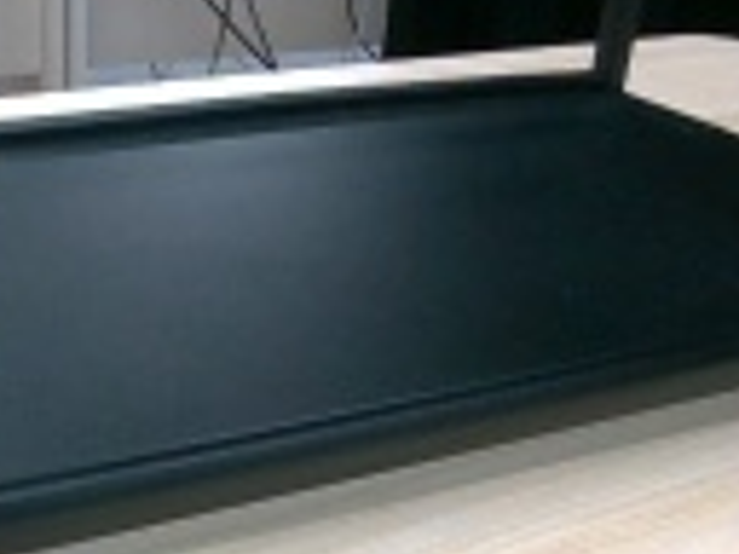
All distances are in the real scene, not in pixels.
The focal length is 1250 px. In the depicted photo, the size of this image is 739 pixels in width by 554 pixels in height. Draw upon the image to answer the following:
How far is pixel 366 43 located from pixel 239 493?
1753 mm

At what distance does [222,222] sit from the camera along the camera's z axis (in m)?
0.327

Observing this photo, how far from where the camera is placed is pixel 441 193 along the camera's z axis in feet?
1.194

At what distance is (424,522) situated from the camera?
223mm

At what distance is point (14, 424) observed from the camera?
0.740 feet

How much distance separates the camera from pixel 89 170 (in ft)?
1.163

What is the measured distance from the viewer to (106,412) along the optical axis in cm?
23.2

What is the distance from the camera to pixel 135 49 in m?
1.733

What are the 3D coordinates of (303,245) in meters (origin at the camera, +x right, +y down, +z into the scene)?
(-0.018, -0.008, 0.319)

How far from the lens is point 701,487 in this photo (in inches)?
9.70

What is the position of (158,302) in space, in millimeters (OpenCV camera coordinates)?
(-48, 6, 278)

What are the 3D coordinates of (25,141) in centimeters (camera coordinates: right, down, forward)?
(-10.4, -4.1, 36.8)

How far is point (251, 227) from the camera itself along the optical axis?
327 mm
